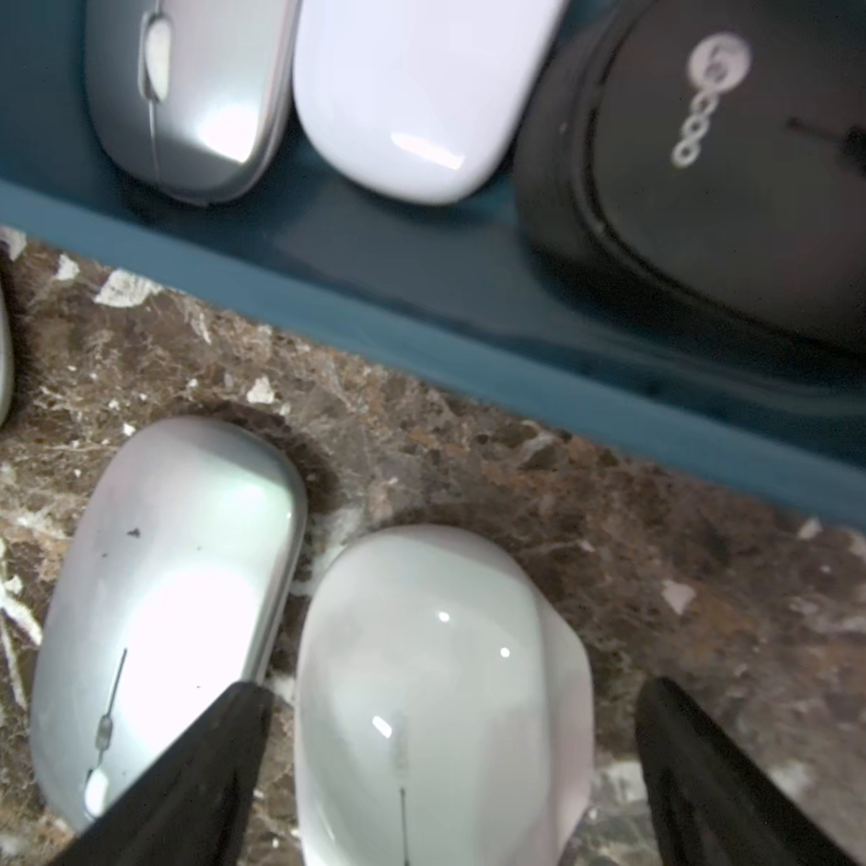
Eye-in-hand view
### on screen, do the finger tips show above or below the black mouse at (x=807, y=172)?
below

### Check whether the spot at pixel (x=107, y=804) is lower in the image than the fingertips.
yes

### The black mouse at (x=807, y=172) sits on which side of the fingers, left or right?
right

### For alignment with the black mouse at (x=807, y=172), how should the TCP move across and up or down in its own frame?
5.8 centimetres to the right, 8.8 centimetres up

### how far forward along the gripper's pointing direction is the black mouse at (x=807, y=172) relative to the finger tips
about 2.6 centimetres

